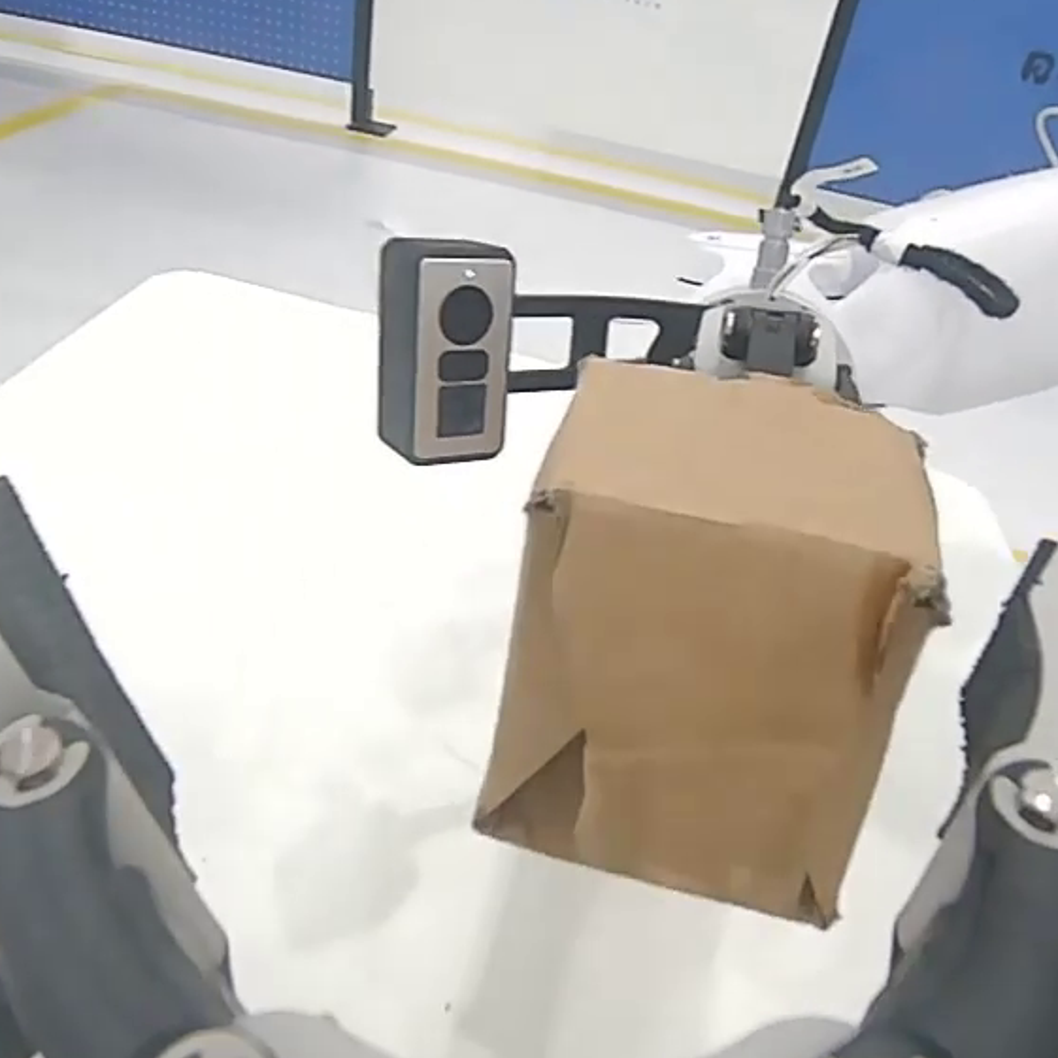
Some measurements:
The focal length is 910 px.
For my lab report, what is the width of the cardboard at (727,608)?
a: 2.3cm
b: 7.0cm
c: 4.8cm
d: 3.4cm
b
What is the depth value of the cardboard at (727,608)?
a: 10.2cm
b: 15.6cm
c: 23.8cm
b
